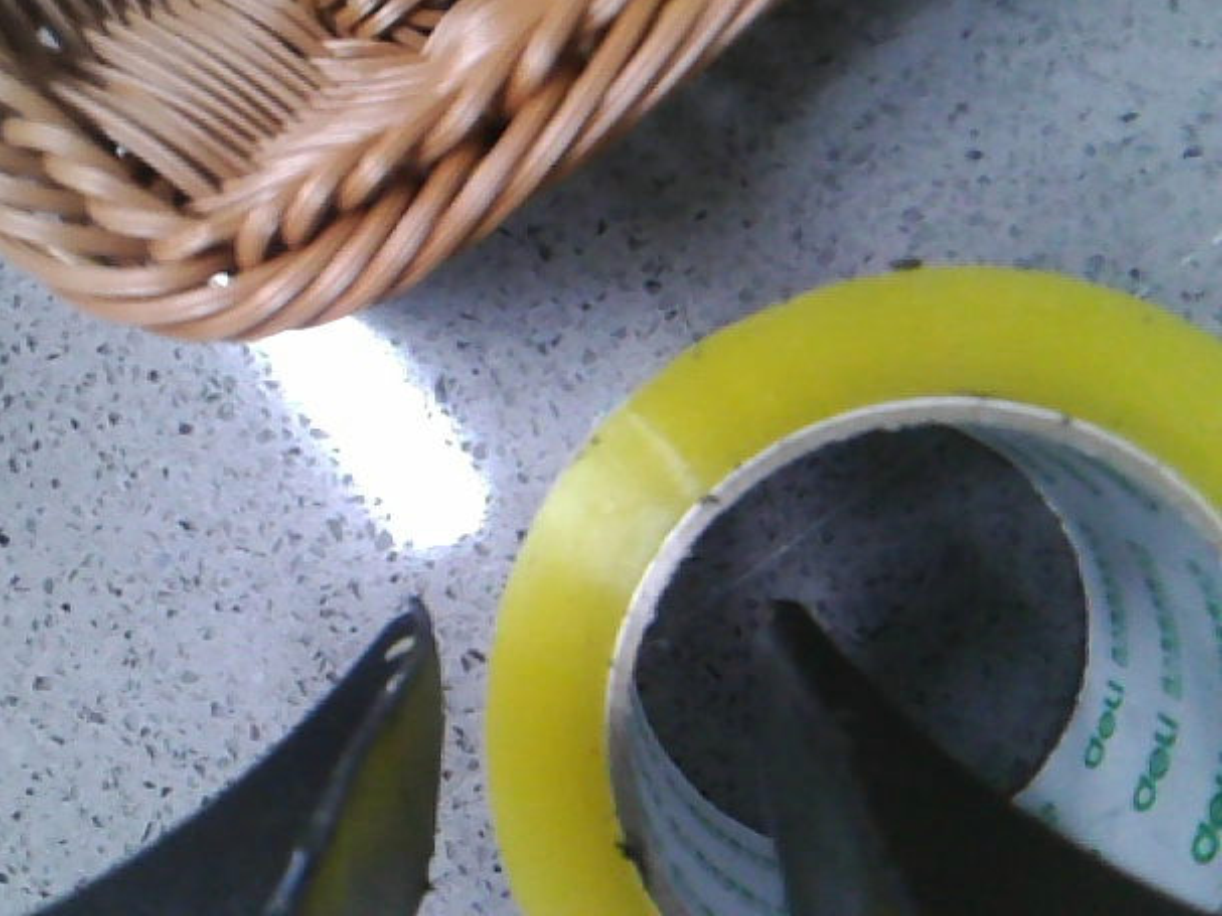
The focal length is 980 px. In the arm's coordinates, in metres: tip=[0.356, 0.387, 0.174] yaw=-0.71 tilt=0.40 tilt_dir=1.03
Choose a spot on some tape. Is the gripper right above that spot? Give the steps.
Tape: at (1067, 373)
Spot straight below the gripper: (590, 679)
Offset right in the image ≈ 0.053 m
Offset up in the image ≈ 0.034 m
Image right, in the arm's axes = (cos(yaw), sin(yaw)) = (cos(-0.71), sin(-0.71)) = (0.758, -0.652)
Image up, in the arm's axes = (-sin(yaw), cos(yaw)) = (0.652, 0.758)
Move = offset right × image right + offset up × image up = 0.053 × (0.758, -0.652) + 0.034 × (0.652, 0.758) = (0.062, -0.009) m
Goal = tip + move = (0.356, 0.387) + (0.062, -0.009) = (0.418, 0.378) m
Length of the move = √(0.062² + (-0.009)²) = 0.063 m
Lined up (within 0.02 m)? 0.063 ≥ 0.02, so no
